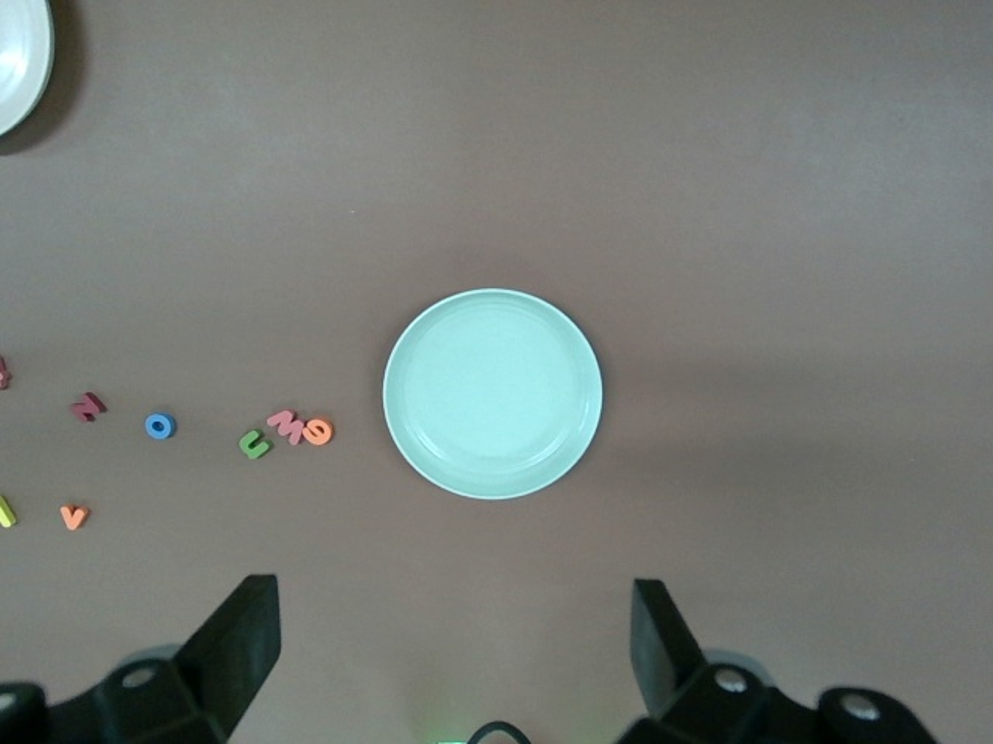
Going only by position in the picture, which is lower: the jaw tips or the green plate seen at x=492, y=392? The jaw tips are lower in the picture.
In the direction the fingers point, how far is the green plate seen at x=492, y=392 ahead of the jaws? 402 millimetres ahead.
